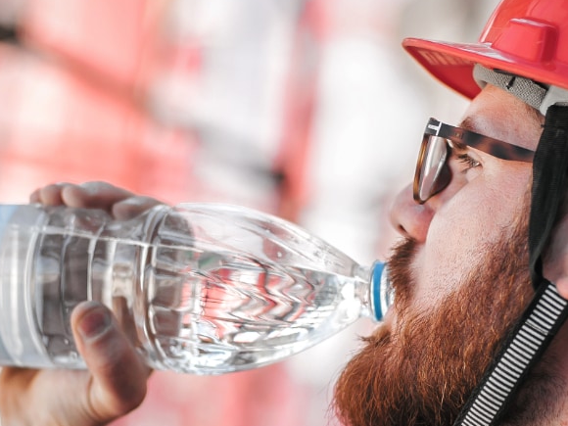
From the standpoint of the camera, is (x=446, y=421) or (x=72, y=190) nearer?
(x=446, y=421)

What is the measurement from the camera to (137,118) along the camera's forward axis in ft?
26.0

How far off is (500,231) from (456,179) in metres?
0.15

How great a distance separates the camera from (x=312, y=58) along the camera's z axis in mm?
8654

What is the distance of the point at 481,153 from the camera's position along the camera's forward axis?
4.90 feet

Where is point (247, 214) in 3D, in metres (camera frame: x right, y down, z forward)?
(-0.09, 0.01, 2.24)

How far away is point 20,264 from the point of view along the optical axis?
1.91 meters

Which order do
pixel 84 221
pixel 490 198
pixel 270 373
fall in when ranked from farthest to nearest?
pixel 270 373, pixel 84 221, pixel 490 198

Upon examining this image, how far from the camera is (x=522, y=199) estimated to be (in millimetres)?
1420

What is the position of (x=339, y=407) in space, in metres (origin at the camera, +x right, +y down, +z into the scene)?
(0.10, 0.35, 1.60)

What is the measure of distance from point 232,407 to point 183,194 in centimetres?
199

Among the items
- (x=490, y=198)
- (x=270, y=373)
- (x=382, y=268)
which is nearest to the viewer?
(x=490, y=198)

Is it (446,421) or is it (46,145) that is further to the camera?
(46,145)

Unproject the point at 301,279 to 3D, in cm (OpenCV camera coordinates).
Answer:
(4, 16, 221)

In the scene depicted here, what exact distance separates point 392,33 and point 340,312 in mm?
6413

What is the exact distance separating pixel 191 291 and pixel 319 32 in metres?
6.90

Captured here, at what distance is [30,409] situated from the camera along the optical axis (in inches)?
77.8

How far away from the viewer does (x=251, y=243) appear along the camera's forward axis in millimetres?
2200

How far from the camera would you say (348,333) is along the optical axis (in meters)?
7.21

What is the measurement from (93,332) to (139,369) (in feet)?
0.46

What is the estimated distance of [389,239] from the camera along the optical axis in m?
6.54

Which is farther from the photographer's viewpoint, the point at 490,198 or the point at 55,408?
the point at 55,408

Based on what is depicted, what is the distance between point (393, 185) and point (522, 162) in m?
5.95
